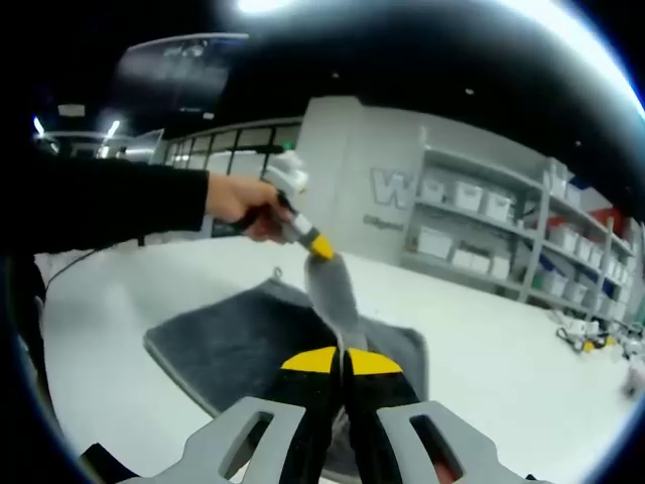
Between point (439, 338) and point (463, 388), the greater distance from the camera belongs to point (439, 338).
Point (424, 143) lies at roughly 72.5 in from the camera.
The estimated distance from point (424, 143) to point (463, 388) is 86.2 in.
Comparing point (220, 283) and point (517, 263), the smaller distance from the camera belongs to point (220, 283).
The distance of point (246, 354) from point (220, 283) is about 9.7 in.
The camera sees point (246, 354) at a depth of 9.4 in.
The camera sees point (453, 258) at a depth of 85.2 in.
